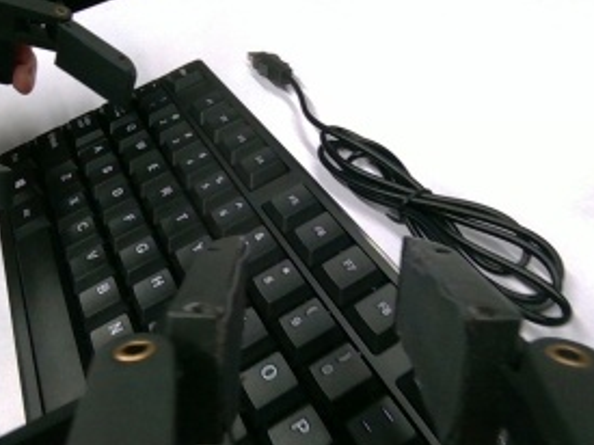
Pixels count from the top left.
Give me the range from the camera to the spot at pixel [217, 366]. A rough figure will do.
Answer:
7cm.
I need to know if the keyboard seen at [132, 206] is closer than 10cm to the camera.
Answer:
No.
